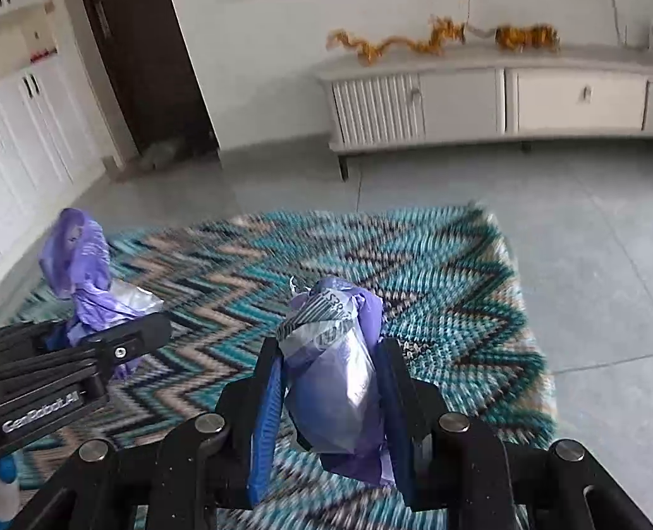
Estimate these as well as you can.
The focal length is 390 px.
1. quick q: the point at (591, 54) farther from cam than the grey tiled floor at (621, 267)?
Yes.
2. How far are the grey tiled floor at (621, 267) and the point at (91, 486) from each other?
114 cm.
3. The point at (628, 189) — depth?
105 cm.
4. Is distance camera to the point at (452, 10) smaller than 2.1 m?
Yes.
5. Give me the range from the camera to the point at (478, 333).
25 cm.
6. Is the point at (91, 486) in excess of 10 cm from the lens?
No.
